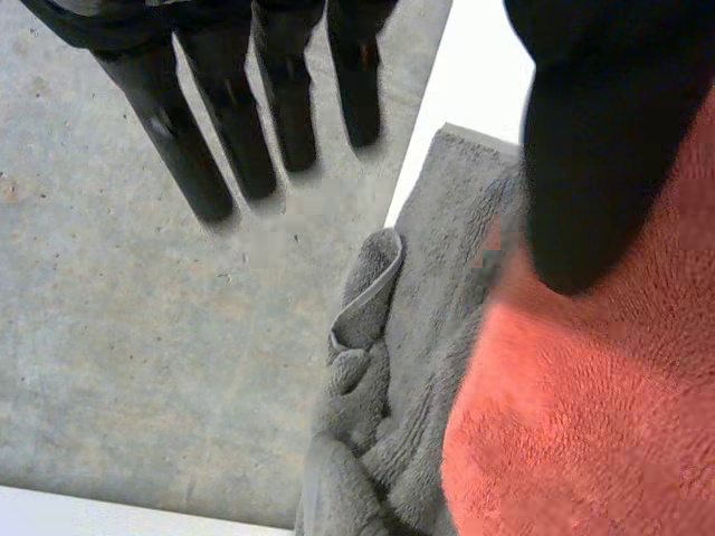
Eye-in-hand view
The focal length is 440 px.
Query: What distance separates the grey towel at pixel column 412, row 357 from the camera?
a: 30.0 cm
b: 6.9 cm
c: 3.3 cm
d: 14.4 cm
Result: a
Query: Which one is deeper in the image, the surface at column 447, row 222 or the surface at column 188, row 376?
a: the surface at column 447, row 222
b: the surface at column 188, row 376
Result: b
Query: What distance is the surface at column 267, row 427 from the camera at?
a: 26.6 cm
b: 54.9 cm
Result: b
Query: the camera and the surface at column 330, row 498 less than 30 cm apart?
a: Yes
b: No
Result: a
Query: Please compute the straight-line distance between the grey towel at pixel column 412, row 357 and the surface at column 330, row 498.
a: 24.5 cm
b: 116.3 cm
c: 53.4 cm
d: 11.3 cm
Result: d
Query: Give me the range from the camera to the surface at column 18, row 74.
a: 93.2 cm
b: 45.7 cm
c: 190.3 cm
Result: b
